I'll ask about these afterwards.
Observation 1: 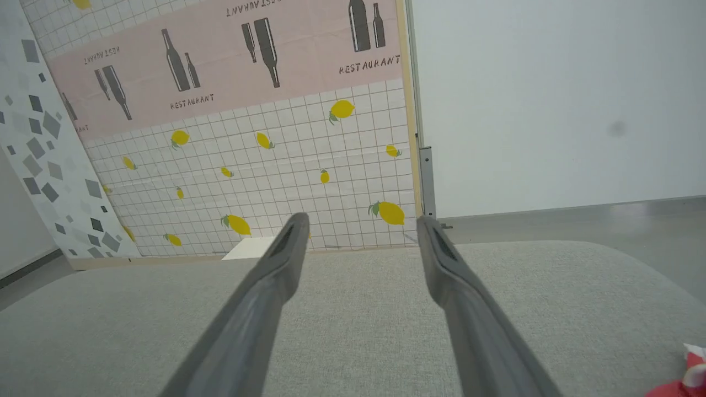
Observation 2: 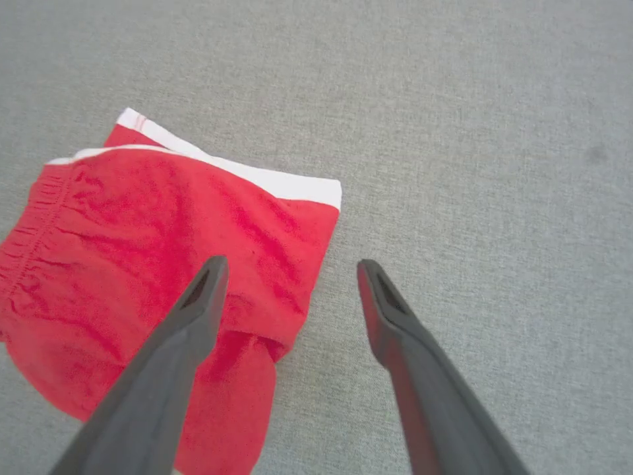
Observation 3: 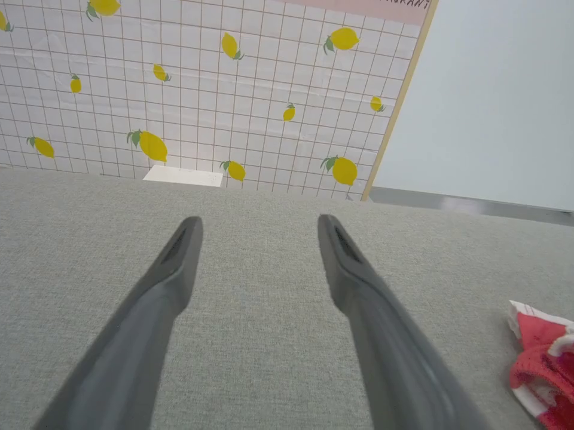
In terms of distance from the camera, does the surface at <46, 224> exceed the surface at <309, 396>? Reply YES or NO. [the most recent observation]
YES.

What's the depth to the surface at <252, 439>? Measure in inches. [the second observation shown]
6.4

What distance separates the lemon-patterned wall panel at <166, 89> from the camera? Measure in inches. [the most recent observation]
27.6

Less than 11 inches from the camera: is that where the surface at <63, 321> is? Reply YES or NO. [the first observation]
NO.

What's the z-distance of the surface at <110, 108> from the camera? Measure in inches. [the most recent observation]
27.9

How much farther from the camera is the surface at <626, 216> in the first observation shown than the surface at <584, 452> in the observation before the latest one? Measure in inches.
26.9

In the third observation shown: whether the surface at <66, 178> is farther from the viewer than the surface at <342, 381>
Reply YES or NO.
YES.

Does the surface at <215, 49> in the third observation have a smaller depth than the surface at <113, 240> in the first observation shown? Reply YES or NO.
YES.

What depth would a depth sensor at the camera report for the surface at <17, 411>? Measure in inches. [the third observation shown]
5.4

